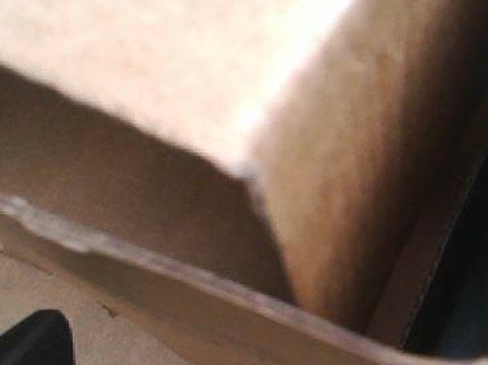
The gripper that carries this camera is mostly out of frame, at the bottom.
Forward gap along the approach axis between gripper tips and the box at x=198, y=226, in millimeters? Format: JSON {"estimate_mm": 142}
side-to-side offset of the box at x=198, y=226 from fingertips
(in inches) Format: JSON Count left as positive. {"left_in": 1.3}
